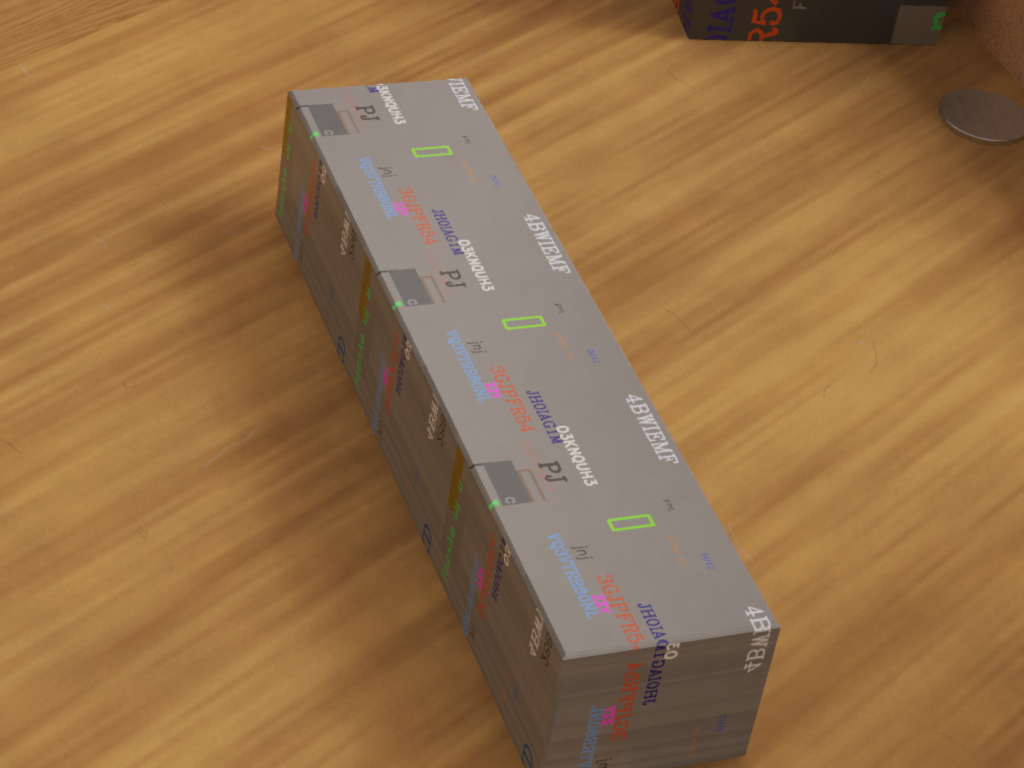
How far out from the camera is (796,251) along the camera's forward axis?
69.8cm

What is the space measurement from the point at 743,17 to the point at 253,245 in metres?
0.18

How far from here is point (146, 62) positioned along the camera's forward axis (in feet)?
2.38

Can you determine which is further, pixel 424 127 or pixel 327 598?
pixel 424 127

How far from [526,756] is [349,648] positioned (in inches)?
1.84

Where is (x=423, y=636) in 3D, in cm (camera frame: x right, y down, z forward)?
(-1.8, 5.3, 57.1)

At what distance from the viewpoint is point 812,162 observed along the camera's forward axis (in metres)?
0.73

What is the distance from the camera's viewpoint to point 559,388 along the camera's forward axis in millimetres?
580

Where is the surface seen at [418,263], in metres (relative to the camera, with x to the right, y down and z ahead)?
(-0.021, -0.027, 0.608)

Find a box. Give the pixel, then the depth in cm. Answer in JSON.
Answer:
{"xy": [520, 436], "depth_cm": 56.6}

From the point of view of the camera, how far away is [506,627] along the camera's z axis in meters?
0.55

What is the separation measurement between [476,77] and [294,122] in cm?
10.0

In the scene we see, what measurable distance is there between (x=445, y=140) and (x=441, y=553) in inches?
4.53

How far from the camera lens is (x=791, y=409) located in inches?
25.49

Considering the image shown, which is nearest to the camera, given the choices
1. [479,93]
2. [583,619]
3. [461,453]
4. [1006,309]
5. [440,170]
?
[583,619]

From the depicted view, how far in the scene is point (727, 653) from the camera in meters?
0.53

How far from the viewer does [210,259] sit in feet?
2.17

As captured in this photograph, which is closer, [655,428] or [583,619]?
[583,619]
